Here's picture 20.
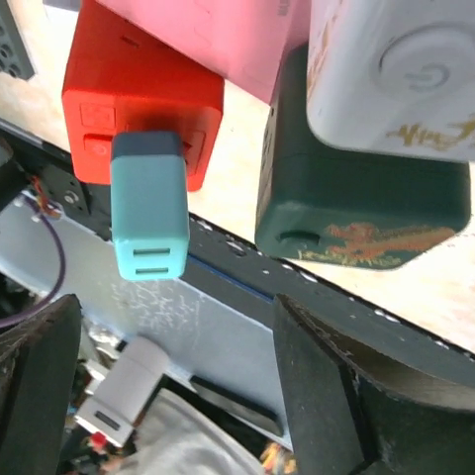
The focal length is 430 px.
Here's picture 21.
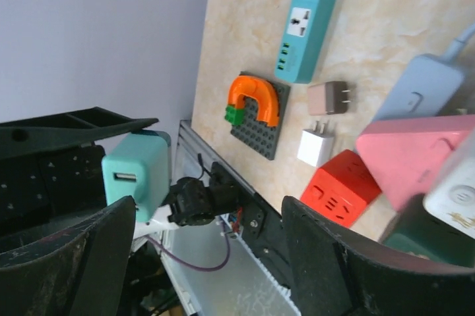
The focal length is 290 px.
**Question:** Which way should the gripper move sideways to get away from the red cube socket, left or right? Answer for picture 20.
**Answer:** right

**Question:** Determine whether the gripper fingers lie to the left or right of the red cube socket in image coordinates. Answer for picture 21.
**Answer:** left

